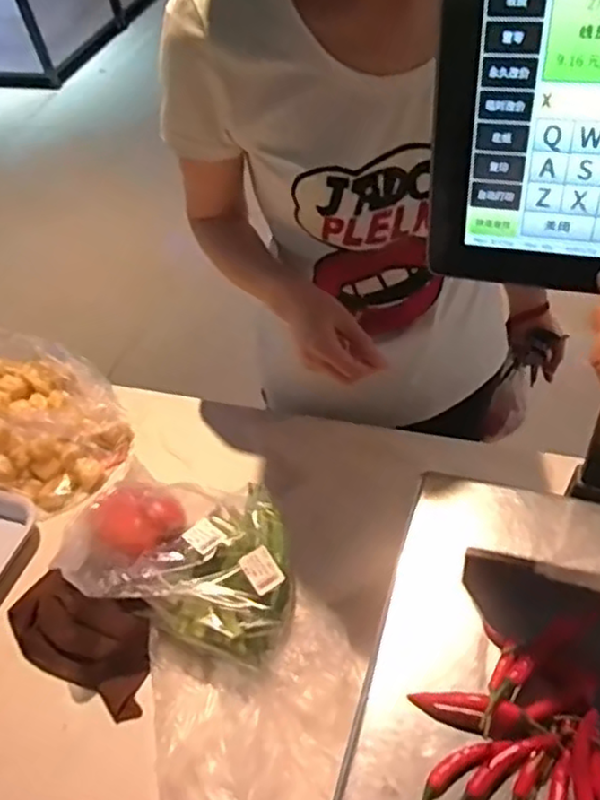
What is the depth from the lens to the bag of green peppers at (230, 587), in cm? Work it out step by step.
Edge pixels: (263, 486), (180, 643)
Physical size across the view ≈ 17.6 cm
Size in the image = √((263 − 180)² + (643 − 486)²) = 178 px
Focal length ≈ 670 px
Depth = focal length × physical size ÷ size in the image = 670 × 17.6 ÷ 178 = 66.2 cm
